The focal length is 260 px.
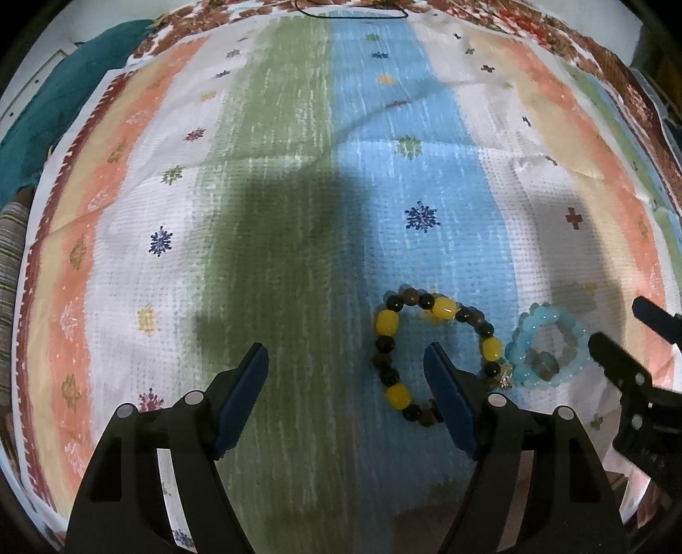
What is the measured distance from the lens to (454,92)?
0.634ft

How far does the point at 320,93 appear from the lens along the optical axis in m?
0.196

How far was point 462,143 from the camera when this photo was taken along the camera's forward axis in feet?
0.572

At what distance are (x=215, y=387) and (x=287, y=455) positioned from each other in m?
0.072

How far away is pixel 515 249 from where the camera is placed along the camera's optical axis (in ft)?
0.495

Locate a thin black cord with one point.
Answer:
[353, 14]

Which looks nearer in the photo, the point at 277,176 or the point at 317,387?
the point at 317,387

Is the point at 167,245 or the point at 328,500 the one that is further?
the point at 167,245

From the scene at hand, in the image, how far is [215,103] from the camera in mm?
199

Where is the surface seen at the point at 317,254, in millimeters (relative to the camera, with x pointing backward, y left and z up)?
(-154, 17, 16)

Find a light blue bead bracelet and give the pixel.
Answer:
(550, 349)

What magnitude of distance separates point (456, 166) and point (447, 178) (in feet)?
0.050

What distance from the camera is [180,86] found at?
0.217 metres

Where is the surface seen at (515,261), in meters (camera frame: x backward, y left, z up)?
(-0.149, -0.113, 0.013)

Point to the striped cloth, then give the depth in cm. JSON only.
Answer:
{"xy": [276, 169], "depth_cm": 17.1}

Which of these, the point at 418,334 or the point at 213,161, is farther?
the point at 213,161

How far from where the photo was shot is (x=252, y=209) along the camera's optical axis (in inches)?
6.38

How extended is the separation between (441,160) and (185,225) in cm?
19.2

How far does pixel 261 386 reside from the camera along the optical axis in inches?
3.94

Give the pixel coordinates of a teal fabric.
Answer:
(51,110)

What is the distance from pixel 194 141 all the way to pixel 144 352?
0.594 ft
